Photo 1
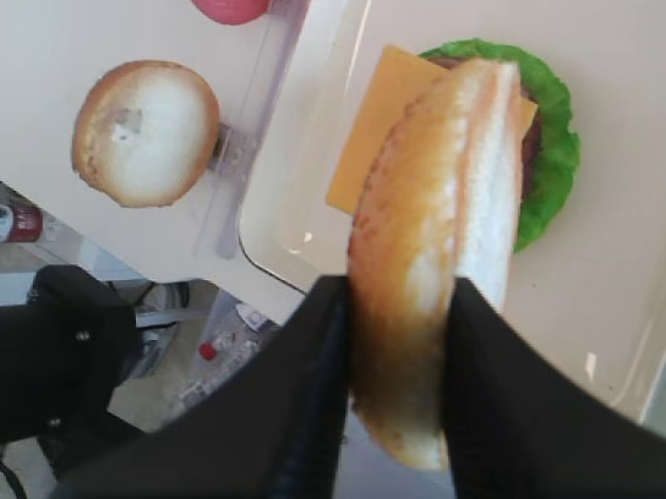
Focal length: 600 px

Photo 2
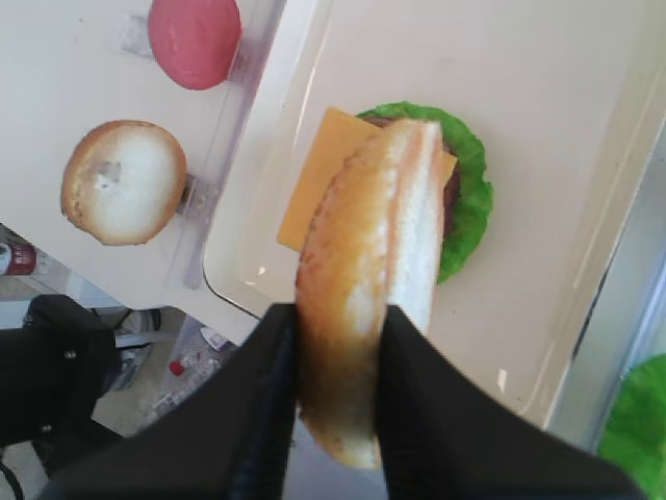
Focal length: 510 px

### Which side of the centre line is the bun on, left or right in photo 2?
left

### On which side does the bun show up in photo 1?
left

